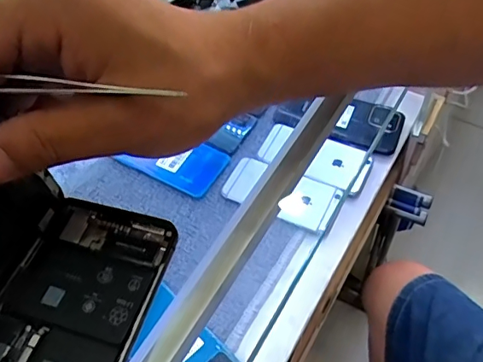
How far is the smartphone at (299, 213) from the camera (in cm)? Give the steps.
Opposite edges: (227, 180), (329, 219)
True size parallel to the image plane ≈ 13.1 cm
Apparent size = √((329 - 227)² + (219 - 180)²) = 109 px
Focal length ≈ 490 px
Depth = focal length · true size / apparent size = 490 · 13.1 / 109 = 58.9 cm
